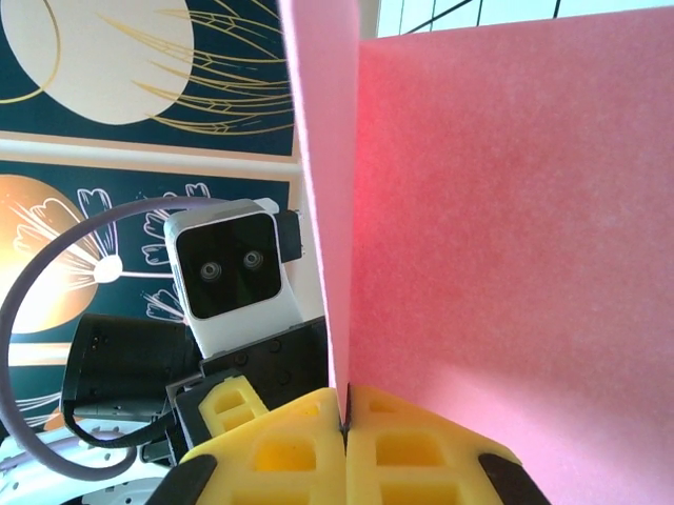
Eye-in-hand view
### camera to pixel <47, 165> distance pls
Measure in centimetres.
Roughly 63.0 cm

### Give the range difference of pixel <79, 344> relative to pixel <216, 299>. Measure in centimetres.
Roughly 3.8 cm

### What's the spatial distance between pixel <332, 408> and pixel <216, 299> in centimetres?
Roughly 11.5 cm

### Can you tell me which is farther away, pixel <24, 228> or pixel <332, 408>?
Pixel <24, 228>

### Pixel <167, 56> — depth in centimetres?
Roughly 62.6 cm

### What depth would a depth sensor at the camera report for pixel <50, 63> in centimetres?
Roughly 59.9 cm

